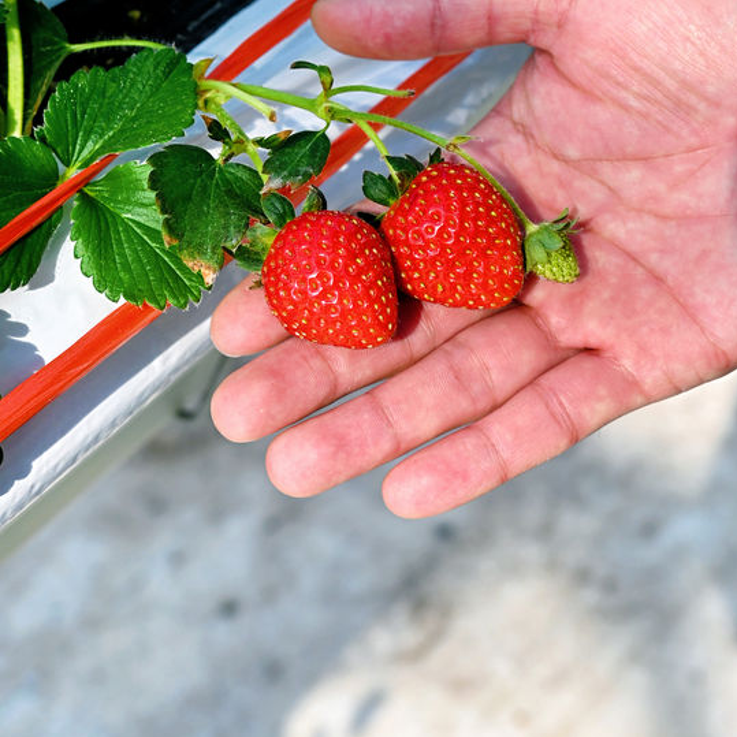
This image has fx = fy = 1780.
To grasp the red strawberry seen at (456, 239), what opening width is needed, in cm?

Close to 3 cm.

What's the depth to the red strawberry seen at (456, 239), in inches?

It's about 16 in away.

